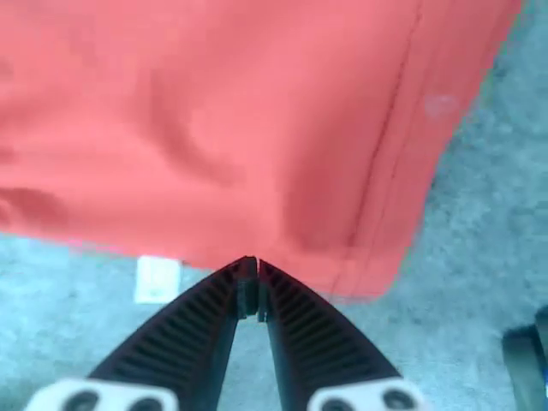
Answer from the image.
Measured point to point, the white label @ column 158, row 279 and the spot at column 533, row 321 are 157 millimeters apart.
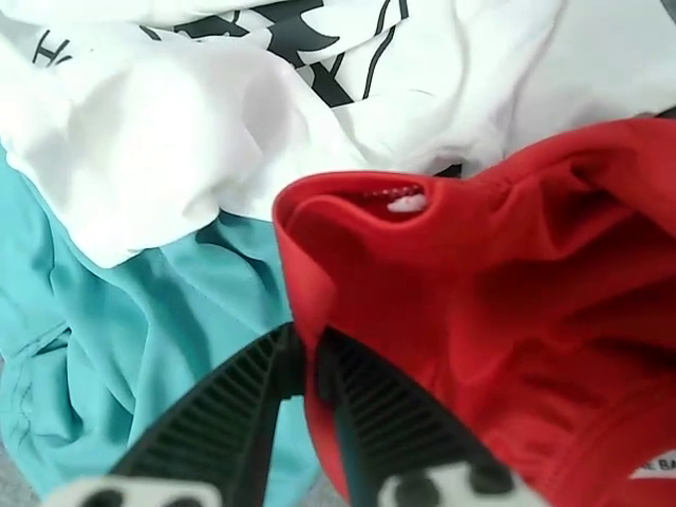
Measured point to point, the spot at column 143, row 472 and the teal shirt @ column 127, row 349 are 122 millimeters apart.
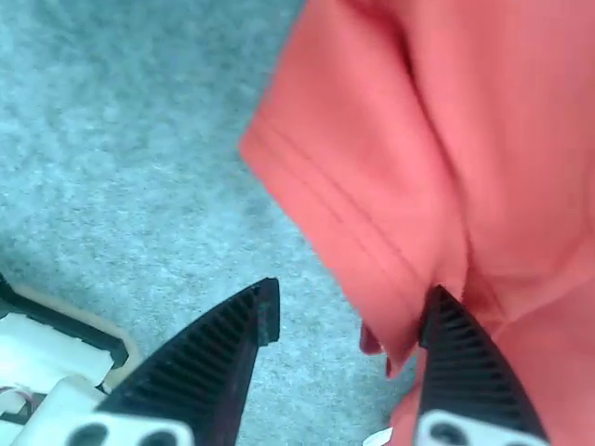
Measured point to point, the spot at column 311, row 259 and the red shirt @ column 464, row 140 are 73 millimeters apart.
